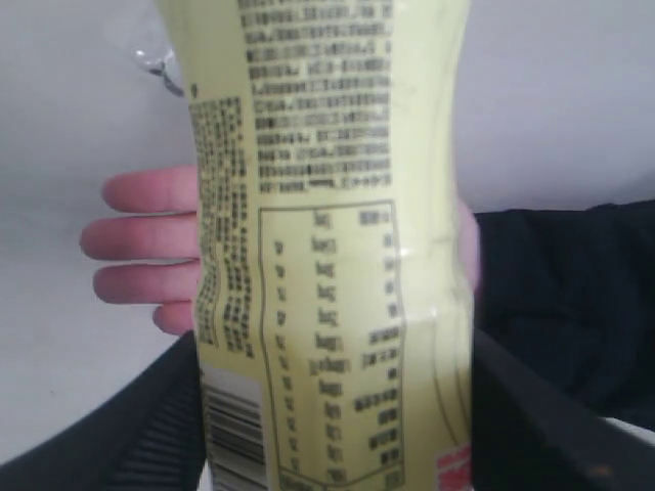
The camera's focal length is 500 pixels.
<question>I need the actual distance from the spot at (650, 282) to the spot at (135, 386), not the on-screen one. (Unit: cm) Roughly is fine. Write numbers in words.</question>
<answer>Twenty-one centimetres</answer>
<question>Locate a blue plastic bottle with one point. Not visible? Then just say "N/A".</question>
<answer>N/A</answer>
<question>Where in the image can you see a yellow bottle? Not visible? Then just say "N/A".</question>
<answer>(328, 256)</answer>
